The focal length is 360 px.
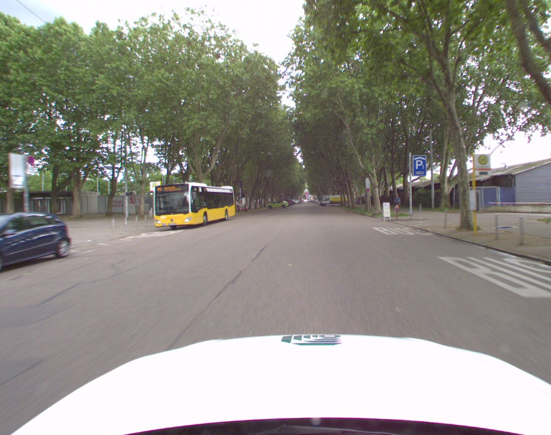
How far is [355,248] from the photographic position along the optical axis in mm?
11180

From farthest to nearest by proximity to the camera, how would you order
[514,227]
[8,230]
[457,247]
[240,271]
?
[514,227]
[457,247]
[8,230]
[240,271]

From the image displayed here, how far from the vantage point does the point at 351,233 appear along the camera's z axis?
16254 millimetres

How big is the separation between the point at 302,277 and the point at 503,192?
34.7 meters

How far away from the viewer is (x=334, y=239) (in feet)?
45.0

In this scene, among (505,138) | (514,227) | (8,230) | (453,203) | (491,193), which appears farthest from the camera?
(505,138)

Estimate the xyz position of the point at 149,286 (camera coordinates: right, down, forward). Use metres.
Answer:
(-2.28, 1.25, 7.00)

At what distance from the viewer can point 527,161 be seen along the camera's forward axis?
38645mm

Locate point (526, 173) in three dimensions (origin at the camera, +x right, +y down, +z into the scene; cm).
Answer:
(2467, -421, 3336)

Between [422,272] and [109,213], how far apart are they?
46711 mm

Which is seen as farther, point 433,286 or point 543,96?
point 543,96

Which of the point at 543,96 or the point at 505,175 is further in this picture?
the point at 505,175

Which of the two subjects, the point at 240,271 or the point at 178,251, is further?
the point at 178,251

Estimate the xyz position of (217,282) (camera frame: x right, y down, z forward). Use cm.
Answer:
(-105, 119, 702)

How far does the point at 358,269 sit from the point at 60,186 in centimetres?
5065

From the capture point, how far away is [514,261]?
8684 millimetres

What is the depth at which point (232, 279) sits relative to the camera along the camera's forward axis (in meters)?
7.12

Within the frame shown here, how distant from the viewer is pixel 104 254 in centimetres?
1291

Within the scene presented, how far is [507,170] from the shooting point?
36604 millimetres

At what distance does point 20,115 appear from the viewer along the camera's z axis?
34.6 metres

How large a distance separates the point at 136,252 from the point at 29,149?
102 feet

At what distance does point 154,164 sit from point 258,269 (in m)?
42.3

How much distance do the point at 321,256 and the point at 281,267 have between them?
1782mm
